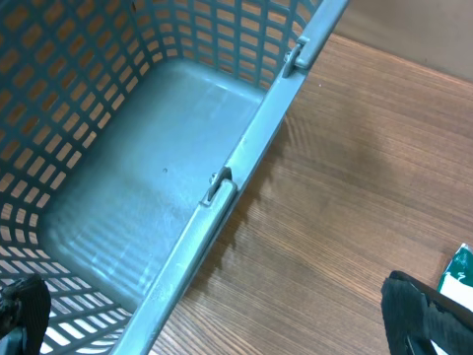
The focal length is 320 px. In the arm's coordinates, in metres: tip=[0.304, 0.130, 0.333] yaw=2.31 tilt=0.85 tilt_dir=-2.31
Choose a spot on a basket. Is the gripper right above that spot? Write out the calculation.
Basket: at (94, 108)
Going straight down, the gripper lands at: (242, 305)
Offset right in the picture ≈ -0.202 m
Offset up in the picture ≈ 0.253 m
Picture right, in the arm's axes = (cos(yaw), sin(yaw)) = (cos(2.31), sin(2.31)) = (-0.674, 0.739)
Picture up, in the arm's axes = (-sin(yaw), cos(yaw)) = (-0.739, -0.674)
Move = offset right × picture right + offset up × picture up = -0.202 × (-0.674, 0.739) + 0.253 × (-0.739, -0.674) = (-0.051, -0.320) m
Target = tip + move = (0.304, 0.130) + (-0.051, -0.320) = (0.253, -0.190) m
Length of the move = √((-0.051)² + (-0.320)²) = 0.324 m
Lined up (within 0.02 m)? 0.324 ≥ 0.02, so no
